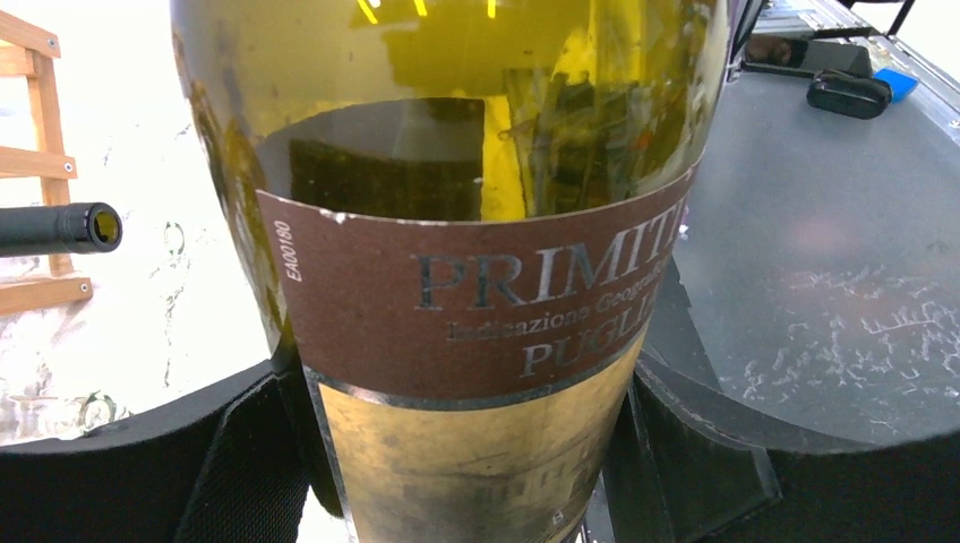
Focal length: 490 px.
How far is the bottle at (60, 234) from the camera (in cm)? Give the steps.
Real span ≈ 2.6 cm
Opposite edges: (59, 206), (61, 253)
Span in the image = sqrt((61 - 59)^2 + (253 - 206)^2) = 47 px
Distance = focal length * real span / span in the image = 490 * 2.6 / 47 = 27.1 cm
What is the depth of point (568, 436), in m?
0.081
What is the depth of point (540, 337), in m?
0.064
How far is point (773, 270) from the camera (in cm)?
44.3
